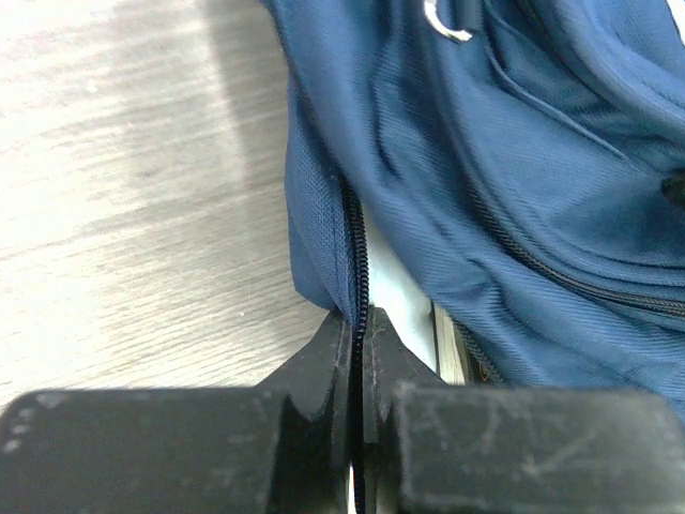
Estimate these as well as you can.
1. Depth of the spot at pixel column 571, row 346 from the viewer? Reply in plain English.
From where the picture was taken, the spot at pixel column 571, row 346 is about 124mm away.
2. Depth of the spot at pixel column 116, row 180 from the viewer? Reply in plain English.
From where the picture was taken, the spot at pixel column 116, row 180 is about 226mm away.
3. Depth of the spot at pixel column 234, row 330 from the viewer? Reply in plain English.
From where the picture was taken, the spot at pixel column 234, row 330 is about 241mm away.
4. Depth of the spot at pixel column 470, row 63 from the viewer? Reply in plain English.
From where the picture was taken, the spot at pixel column 470, row 63 is about 117mm away.
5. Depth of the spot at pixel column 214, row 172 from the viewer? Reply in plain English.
From where the picture was taken, the spot at pixel column 214, row 172 is about 236mm away.
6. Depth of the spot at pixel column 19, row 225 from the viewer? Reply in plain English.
From where the picture was taken, the spot at pixel column 19, row 225 is about 218mm away.
